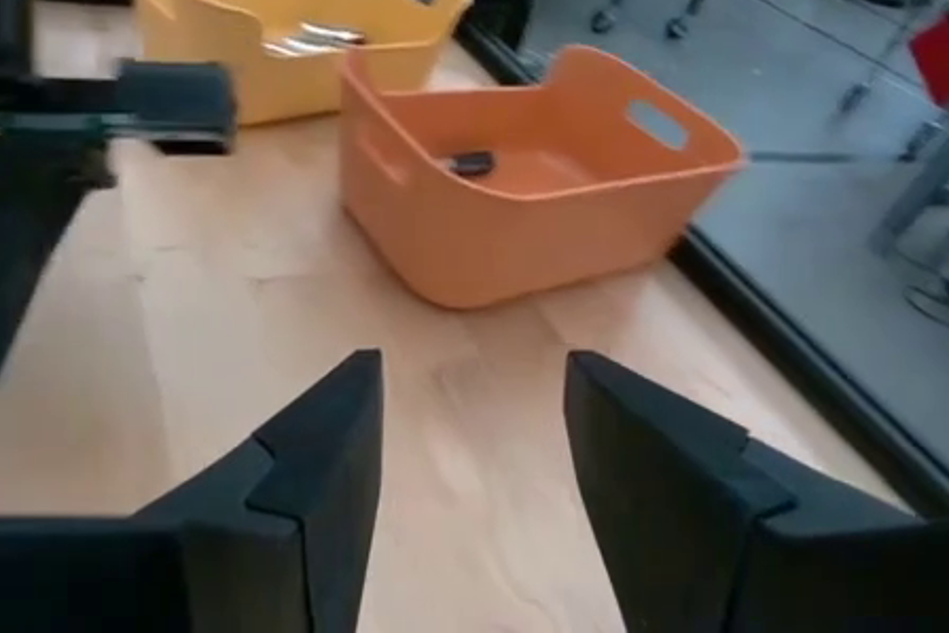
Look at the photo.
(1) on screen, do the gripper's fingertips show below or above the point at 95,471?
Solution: Above.
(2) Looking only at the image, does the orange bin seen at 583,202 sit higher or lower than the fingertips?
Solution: Higher.
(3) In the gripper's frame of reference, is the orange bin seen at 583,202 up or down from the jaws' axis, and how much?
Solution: Down: 1.1 in.
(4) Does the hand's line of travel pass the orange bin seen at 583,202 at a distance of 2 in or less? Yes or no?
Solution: No.
